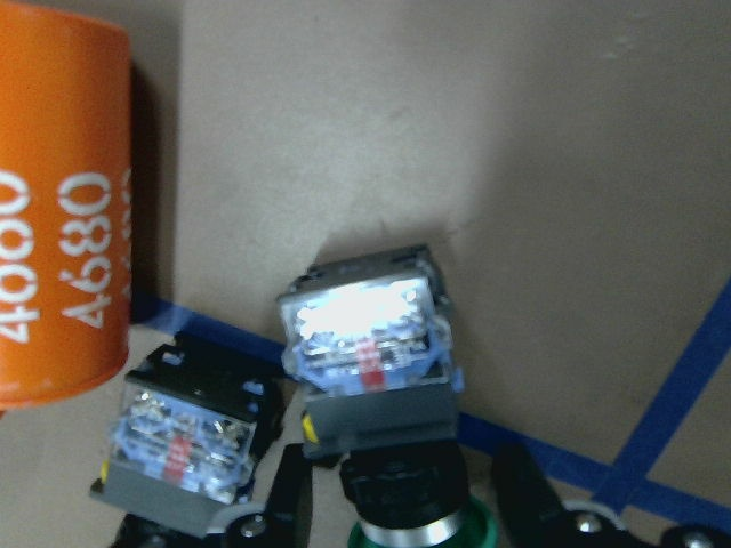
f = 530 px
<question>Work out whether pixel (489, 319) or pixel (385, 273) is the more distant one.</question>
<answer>Pixel (489, 319).</answer>
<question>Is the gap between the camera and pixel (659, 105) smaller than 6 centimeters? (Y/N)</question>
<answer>N.</answer>
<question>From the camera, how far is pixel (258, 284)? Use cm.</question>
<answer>14.3 centimeters.</answer>
